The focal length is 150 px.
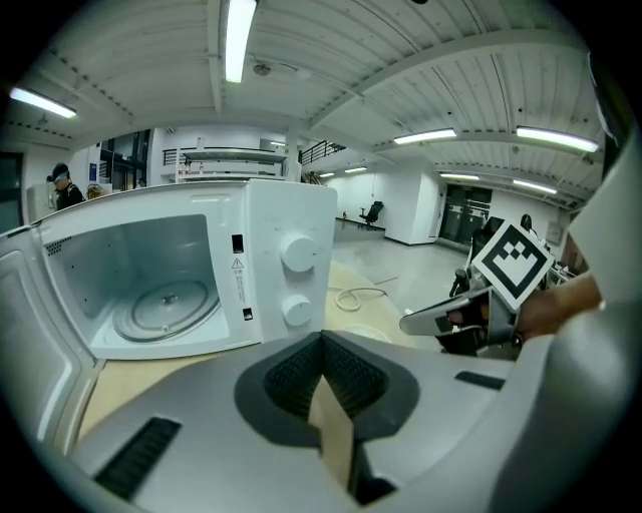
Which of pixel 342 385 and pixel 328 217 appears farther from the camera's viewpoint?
pixel 328 217

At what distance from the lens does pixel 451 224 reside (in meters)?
4.690

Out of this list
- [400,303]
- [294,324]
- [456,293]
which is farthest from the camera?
[400,303]

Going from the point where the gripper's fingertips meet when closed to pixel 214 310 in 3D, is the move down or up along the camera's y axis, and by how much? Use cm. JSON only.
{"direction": "down", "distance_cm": 4.6}

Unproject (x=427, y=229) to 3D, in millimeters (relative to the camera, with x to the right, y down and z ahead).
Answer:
(3805, -987, 4665)

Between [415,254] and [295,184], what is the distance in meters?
4.363

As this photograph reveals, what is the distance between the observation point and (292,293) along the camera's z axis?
184mm

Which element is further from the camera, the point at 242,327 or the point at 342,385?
the point at 242,327

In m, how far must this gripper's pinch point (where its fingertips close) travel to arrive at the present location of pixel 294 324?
0.090

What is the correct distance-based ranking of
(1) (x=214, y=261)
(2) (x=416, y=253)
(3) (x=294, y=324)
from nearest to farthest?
1. (1) (x=214, y=261)
2. (3) (x=294, y=324)
3. (2) (x=416, y=253)

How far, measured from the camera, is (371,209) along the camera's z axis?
5130 mm

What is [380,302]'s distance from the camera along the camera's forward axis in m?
0.406

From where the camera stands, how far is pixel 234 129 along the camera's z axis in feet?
10.341

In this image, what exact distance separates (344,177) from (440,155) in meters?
3.374

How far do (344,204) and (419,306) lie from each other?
4922mm

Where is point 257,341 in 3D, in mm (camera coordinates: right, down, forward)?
(-105, 140, 224)

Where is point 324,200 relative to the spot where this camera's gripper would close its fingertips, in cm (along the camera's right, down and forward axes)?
(-0.3, -11.6, 5.1)

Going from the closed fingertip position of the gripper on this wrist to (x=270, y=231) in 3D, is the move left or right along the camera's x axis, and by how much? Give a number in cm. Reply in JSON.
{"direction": "left", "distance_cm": 5.8}

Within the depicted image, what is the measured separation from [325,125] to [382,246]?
11.448 ft

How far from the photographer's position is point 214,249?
0.504 feet

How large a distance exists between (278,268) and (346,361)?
0.388ft

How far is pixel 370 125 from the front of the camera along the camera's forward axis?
269.5cm

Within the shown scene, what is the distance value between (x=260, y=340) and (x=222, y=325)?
2.83 inches

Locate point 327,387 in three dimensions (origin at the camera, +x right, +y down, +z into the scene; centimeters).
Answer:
(1.1, 19.7, 18.8)

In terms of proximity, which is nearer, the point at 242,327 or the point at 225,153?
the point at 242,327

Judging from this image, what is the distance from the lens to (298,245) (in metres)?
0.149

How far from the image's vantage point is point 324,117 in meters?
2.392
